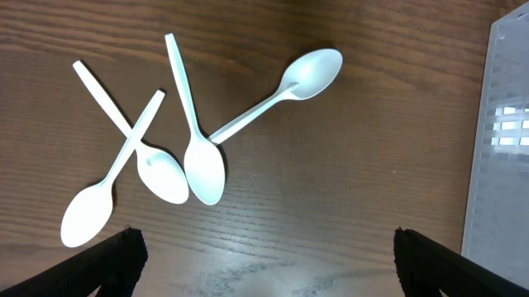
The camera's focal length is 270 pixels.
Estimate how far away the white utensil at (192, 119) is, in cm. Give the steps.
True size ≈ 16.9 cm
Edges: (171, 34), (213, 203)
Size in the image = √((213 - 171)² + (203 - 34)²) = 174 px
Depth = focal length × true size / size in the image = 270 × 16.9 / 174 = 26.2 cm
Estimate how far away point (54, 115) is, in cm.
25.8
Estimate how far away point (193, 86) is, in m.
0.260
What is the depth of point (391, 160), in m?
0.265
